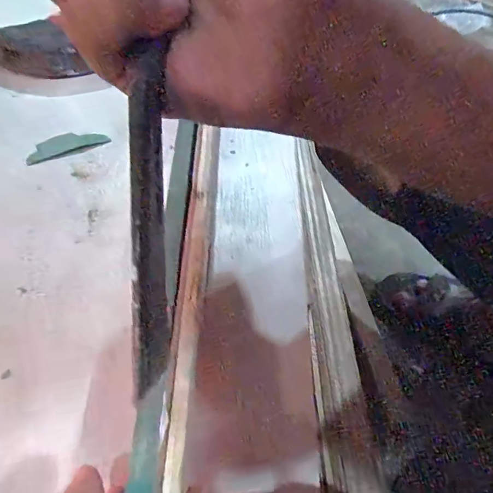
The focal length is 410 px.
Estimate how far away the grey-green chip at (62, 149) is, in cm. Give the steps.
Edges: (25, 161), (110, 139)
Actual size ≈ 5.7 cm
Size in pixels = √((110 − 25)² + (161 − 139)²) = 88 px
Depth = focal length × actual size ÷ size in pixels = 410 × 5.7 ÷ 88 = 26.6 cm
